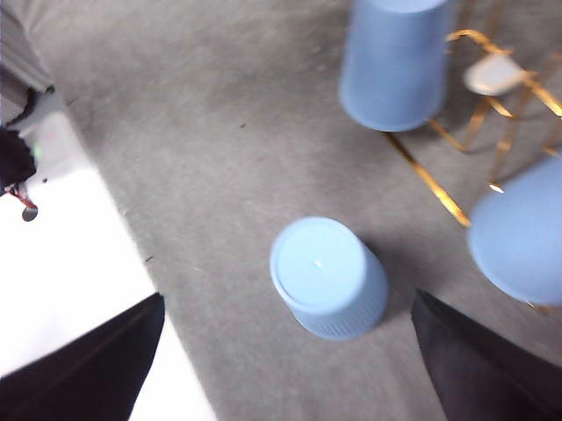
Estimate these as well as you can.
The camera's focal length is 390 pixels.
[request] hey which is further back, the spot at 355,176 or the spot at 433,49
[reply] The spot at 355,176 is further.
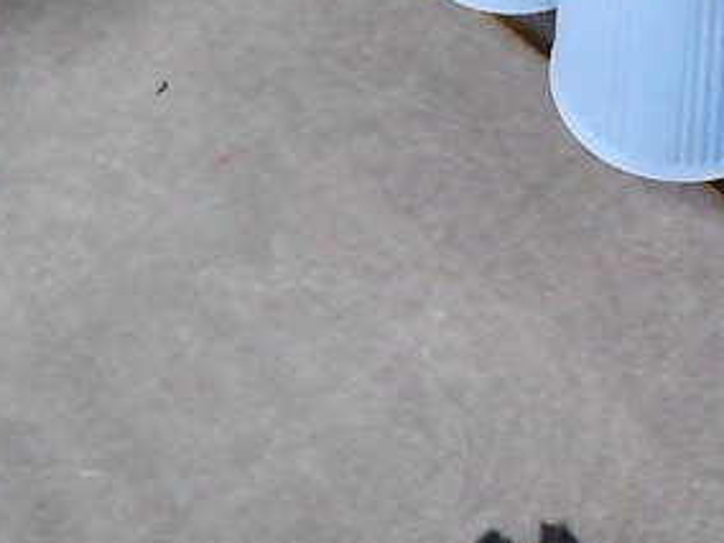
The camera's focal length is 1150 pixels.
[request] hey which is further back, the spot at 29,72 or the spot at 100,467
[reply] The spot at 29,72 is further.
